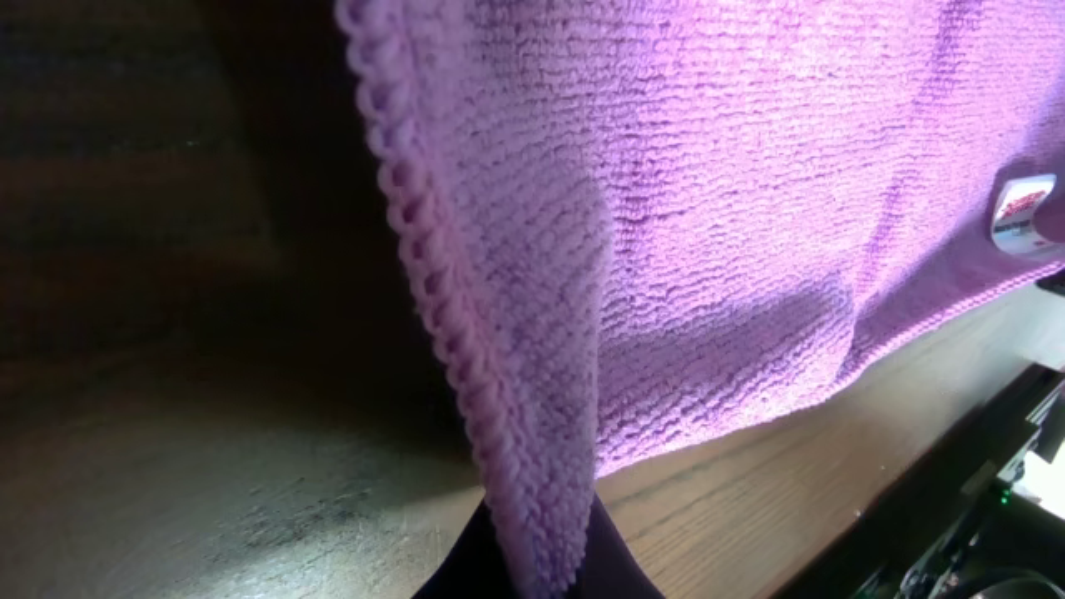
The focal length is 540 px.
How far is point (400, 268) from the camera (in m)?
0.073
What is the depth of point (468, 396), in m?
0.071
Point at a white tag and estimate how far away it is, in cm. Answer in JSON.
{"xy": [1019, 240], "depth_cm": 19.4}
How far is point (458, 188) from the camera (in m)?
0.069
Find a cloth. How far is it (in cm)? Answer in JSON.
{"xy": [689, 177], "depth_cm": 9.8}
